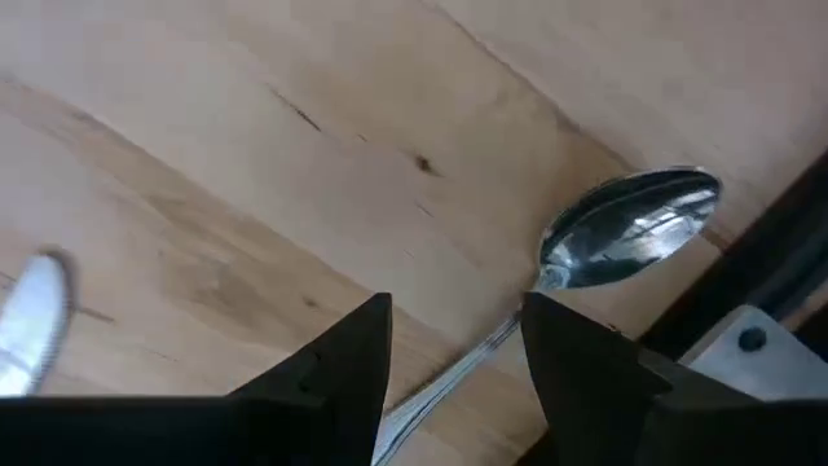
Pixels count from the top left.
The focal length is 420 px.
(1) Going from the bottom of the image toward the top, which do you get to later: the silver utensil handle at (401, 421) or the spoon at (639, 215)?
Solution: the spoon
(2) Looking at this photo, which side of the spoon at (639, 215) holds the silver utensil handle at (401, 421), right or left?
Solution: left
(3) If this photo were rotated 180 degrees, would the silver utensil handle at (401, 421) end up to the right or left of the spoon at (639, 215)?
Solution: right
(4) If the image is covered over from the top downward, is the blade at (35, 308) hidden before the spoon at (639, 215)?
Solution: no
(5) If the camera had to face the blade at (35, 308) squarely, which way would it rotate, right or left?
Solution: left
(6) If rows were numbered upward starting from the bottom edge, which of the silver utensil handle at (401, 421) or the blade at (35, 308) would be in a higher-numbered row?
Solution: the blade
